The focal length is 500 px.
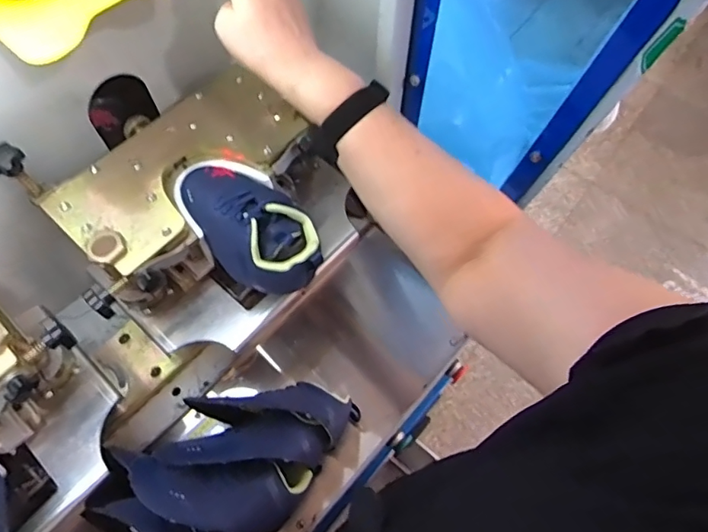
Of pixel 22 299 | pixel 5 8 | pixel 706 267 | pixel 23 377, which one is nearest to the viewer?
pixel 5 8

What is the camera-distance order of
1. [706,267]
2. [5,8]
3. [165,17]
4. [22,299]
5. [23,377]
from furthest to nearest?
[706,267], [22,299], [165,17], [23,377], [5,8]

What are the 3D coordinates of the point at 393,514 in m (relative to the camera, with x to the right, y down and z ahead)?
(0.034, 0.217, 0.433)

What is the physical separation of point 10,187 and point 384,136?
1.359 feet

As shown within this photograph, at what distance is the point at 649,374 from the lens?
258mm

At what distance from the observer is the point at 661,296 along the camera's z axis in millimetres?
294

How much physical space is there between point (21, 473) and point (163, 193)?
33.3 centimetres

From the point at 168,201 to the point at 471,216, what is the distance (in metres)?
0.322

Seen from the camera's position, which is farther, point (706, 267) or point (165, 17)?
point (706, 267)

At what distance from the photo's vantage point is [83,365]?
553 mm

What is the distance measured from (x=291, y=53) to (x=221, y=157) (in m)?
0.195

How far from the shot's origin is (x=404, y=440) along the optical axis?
2.254ft

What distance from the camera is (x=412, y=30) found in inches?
19.35

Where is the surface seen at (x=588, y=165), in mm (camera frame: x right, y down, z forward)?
(892, -381, 1887)

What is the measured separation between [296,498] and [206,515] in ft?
0.346

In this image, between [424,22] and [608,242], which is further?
[608,242]

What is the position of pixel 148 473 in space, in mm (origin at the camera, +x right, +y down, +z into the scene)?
(-213, 214, 512)

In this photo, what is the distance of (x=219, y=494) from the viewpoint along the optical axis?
1.707 ft

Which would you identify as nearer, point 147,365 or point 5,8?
point 5,8

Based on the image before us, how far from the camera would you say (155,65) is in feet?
1.952

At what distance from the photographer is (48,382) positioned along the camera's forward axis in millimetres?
521

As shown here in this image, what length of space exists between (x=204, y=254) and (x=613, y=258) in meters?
1.520

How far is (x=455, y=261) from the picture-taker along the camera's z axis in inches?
15.94
